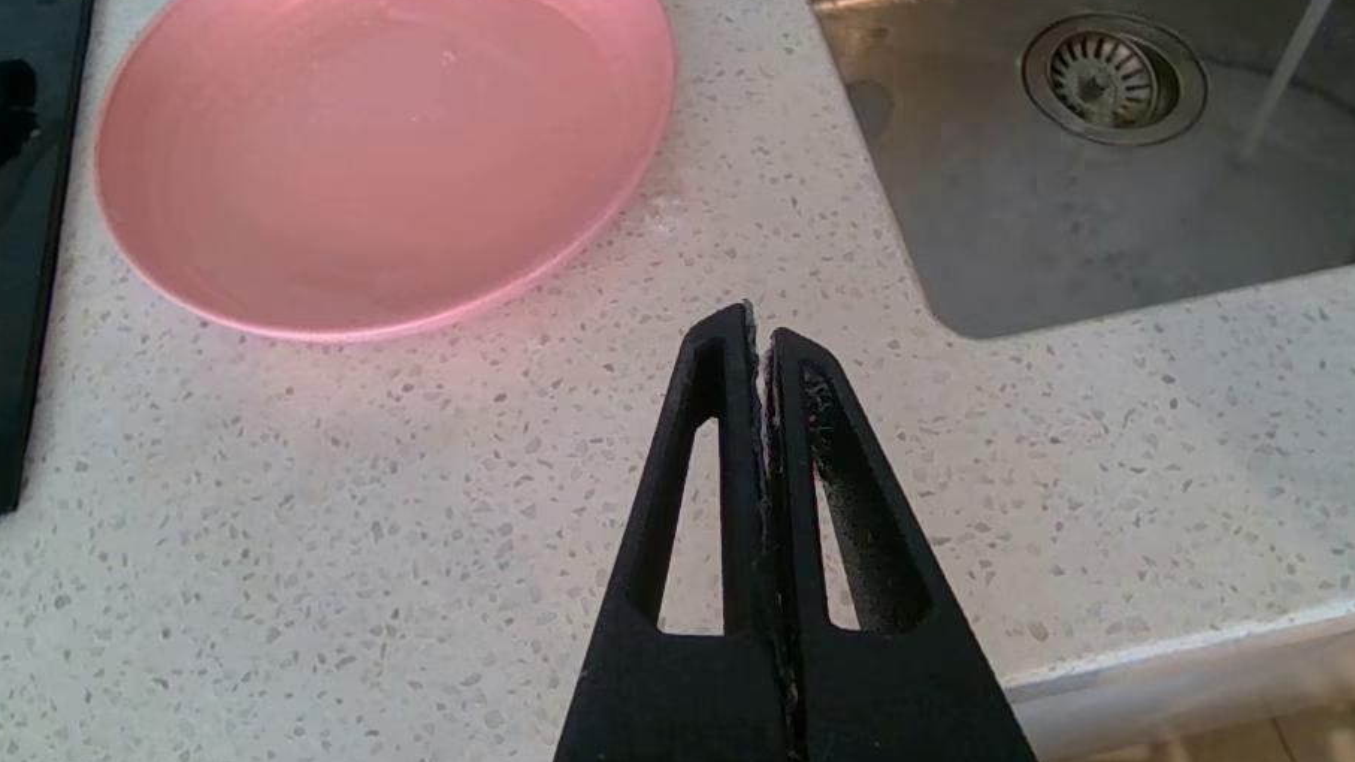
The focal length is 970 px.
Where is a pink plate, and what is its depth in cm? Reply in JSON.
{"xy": [386, 114], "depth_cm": 36.2}
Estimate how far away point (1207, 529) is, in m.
0.262
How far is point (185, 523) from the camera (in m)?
0.288
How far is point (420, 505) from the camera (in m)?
0.284
